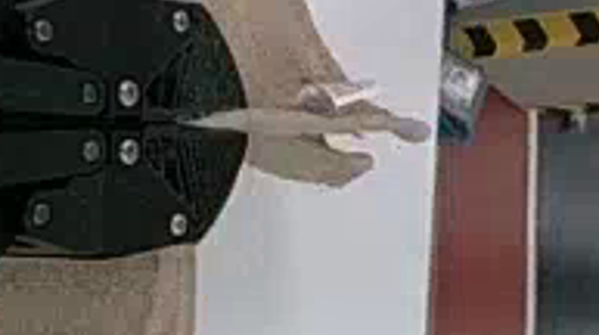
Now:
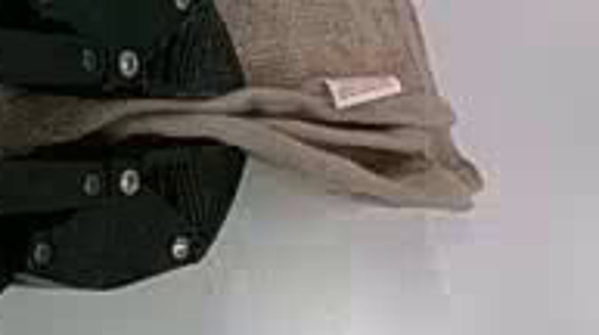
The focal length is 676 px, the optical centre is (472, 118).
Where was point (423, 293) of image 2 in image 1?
out of view
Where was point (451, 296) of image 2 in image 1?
out of view
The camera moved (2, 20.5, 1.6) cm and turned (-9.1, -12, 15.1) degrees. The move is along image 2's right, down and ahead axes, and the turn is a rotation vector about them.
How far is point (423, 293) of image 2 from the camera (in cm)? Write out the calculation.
In image 1: out of view, so can't triangulate
Depth by eye ≈ 26.4 cm
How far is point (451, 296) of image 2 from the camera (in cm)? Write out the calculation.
In image 1: out of view, so can't triangulate
Depth by eye ≈ 27.6 cm
